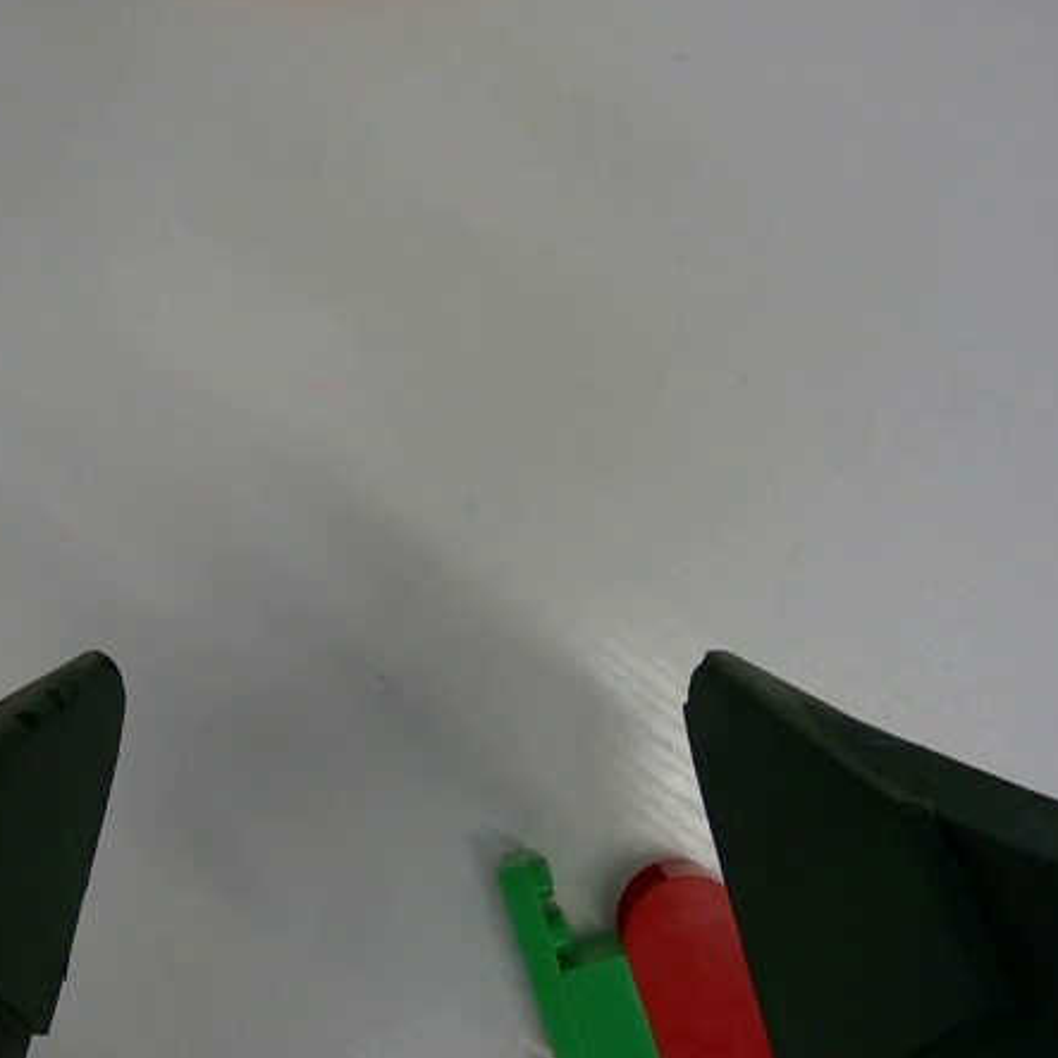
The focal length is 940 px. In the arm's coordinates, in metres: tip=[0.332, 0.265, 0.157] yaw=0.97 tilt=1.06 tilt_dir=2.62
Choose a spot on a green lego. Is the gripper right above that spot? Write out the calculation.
Green lego: at (581, 977)
Going straight down, the gripper lands at: (477, 707)
Error right in the image ~ 0.030 m
Error up in the image ~ -0.078 m
Image right, in the arm's axes = (cos(yaw), sin(yaw)) = (cos(0.97), sin(0.97)) = (0.565, 0.825)
Image up, in the arm's axes = (-sin(yaw), cos(yaw)) = (-0.825, 0.565)
Move = error right * image right + error up * image up = 0.030 * (0.565, 0.825) + (-0.078) * (-0.825, 0.565) = (0.081, -0.019) m
New position = tip + move = (0.332, 0.265) + (0.081, -0.019) = (0.413, 0.246) m
Distance to move = sqrt(0.081**2 + (-0.019)**2) = 0.083 m
Lined up (within 0.02 m)? 0.083 >= 0.02, so no
